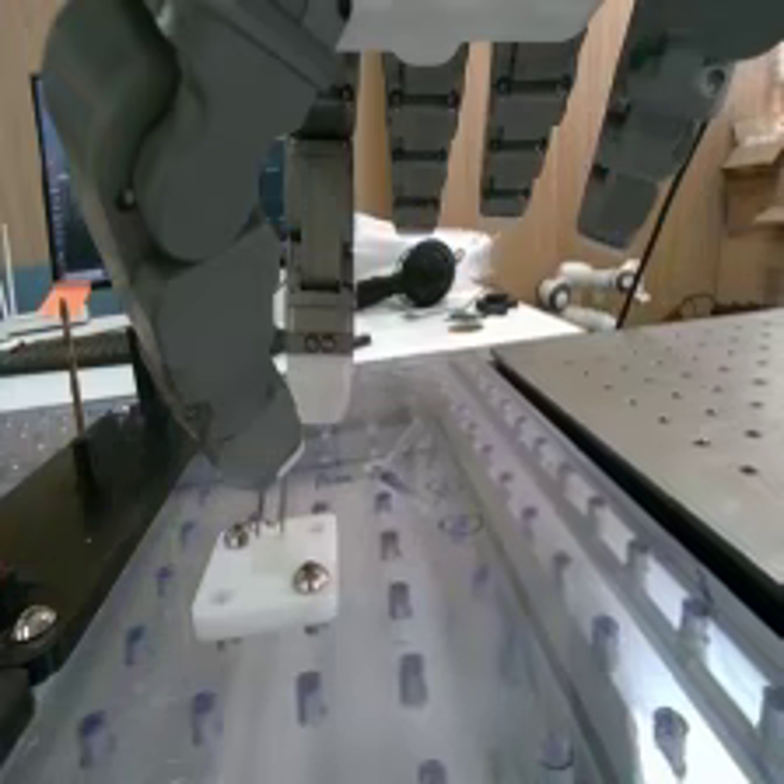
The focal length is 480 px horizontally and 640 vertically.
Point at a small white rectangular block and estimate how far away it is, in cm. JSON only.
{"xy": [229, 603], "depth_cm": 13.2}
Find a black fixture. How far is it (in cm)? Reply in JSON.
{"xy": [131, 509], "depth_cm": 18.3}
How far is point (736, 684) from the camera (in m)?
0.106
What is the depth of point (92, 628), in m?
0.138
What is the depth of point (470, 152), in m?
2.487
